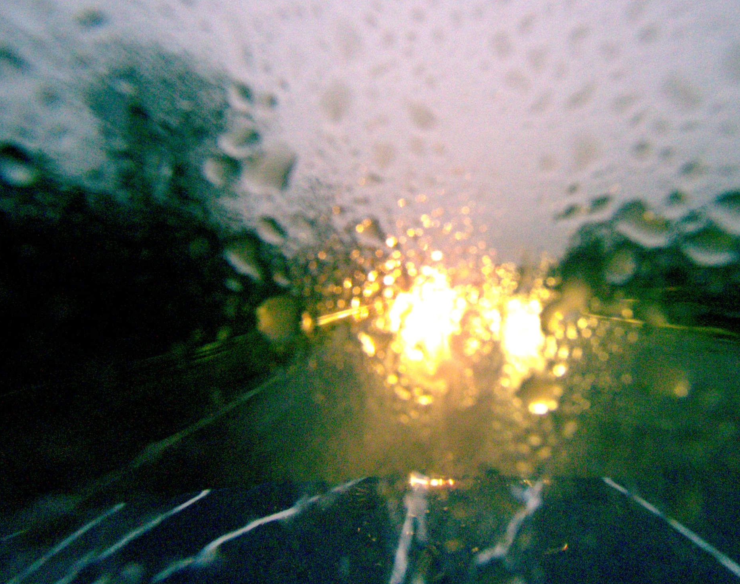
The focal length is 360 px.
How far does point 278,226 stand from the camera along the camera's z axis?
80.0m

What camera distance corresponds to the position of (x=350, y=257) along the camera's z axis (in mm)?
78085

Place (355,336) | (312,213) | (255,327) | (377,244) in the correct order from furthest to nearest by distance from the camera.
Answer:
(377,244), (312,213), (255,327), (355,336)

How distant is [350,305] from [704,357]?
37657 millimetres

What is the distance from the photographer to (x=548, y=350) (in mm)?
9026

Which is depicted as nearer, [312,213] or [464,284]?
[464,284]

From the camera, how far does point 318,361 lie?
9367 millimetres

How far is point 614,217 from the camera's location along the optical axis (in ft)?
185

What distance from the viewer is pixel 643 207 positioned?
5676cm

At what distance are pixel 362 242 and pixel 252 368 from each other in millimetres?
63969

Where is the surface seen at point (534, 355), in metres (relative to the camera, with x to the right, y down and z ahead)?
(4.09, 1.58, 8.48)

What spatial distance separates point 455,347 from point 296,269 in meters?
24.7

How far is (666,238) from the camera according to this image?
98.4 ft

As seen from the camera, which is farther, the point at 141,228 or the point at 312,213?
the point at 312,213

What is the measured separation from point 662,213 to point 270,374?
9341 centimetres

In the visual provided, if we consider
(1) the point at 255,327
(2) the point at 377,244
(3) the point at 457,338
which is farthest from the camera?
(2) the point at 377,244

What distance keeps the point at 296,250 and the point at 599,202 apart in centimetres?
5840

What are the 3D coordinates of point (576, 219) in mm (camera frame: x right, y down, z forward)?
(38528, -13521, 62831)

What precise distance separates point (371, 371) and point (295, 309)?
83.8 ft

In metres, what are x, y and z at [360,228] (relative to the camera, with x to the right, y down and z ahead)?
(-1.66, -13.14, 75.89)

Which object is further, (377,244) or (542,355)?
(377,244)

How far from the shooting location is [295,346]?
12043 millimetres

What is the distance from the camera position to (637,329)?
12030mm
